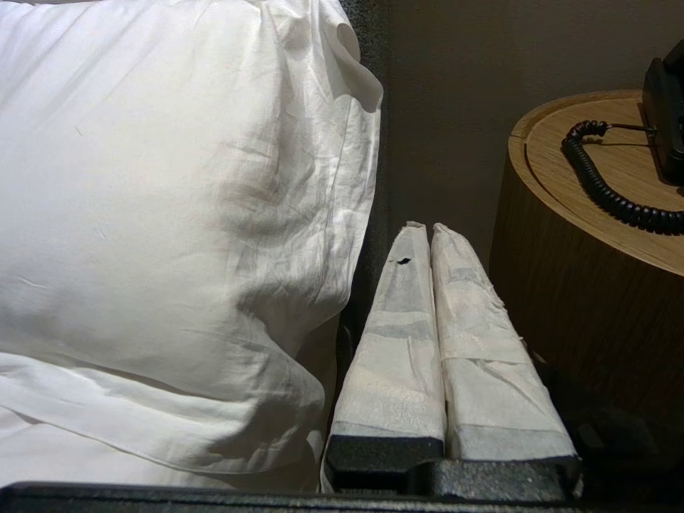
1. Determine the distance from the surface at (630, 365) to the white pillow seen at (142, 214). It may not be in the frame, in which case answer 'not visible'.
0.364m
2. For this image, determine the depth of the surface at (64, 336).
I'd estimate 0.265m.
